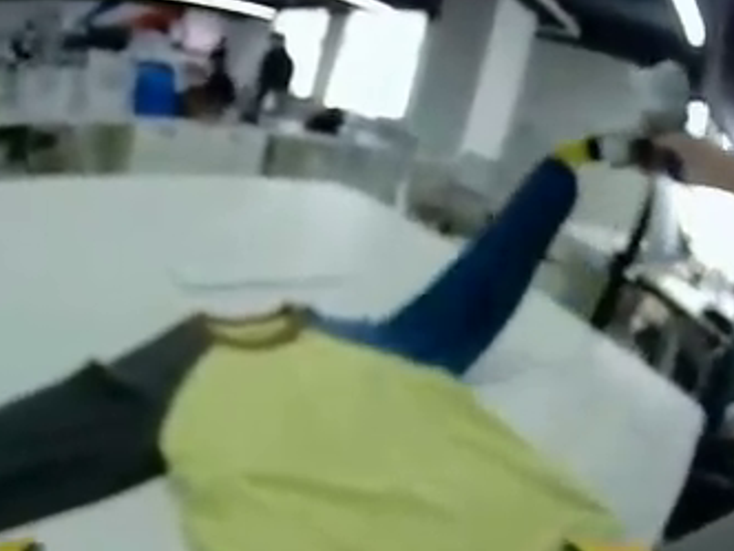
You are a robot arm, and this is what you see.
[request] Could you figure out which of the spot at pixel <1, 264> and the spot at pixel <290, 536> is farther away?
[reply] the spot at pixel <1, 264>
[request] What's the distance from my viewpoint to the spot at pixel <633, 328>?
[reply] 235.4 centimeters
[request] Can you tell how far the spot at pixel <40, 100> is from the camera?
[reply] 177.4 centimeters
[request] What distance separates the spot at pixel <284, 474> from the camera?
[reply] 32.4 centimeters
